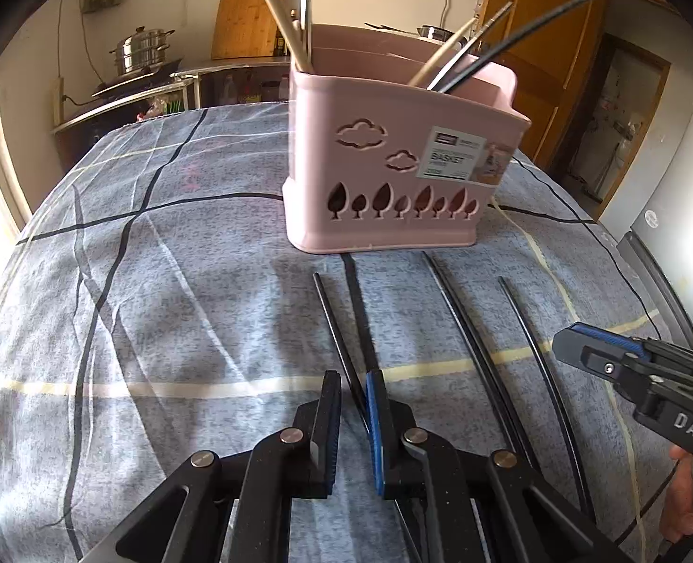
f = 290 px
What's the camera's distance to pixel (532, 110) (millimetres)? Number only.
1134
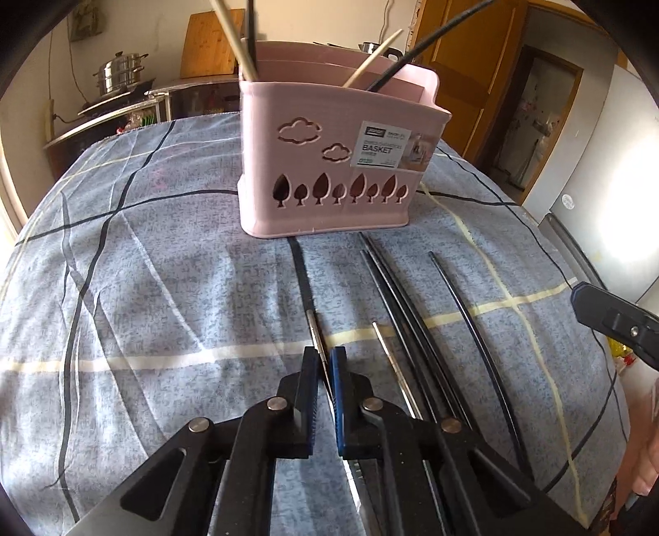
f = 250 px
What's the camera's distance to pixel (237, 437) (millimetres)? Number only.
61
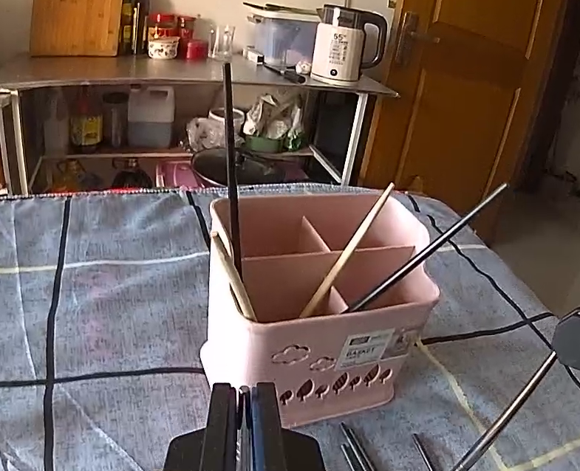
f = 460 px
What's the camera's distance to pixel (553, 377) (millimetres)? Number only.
398
